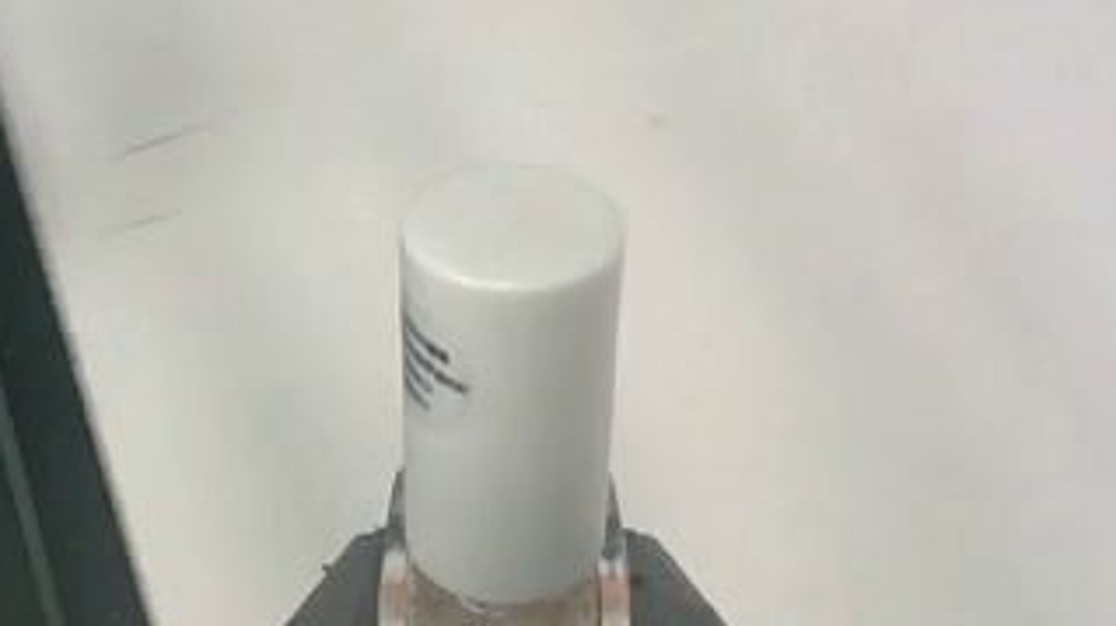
### Does a 3 cm opening suffice to grasp the white cylindrical cap across its width? Reply YES or NO.
YES.

### How far off is the white cylindrical cap from whoever took this picture? (in centimeters) No need to be exact.
10 cm.

